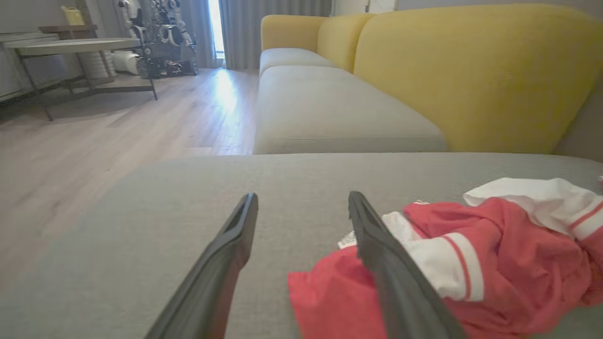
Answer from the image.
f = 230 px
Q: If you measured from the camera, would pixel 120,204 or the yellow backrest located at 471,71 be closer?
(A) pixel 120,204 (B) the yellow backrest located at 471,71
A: A
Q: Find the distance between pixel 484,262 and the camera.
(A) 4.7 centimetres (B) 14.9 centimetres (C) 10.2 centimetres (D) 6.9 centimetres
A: B
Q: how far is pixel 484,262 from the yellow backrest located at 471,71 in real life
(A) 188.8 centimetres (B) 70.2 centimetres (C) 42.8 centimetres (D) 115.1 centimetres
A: B
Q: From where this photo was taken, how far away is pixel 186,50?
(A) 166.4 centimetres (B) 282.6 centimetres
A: B
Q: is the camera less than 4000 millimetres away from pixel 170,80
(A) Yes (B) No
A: A
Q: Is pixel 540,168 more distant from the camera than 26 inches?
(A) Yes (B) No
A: B
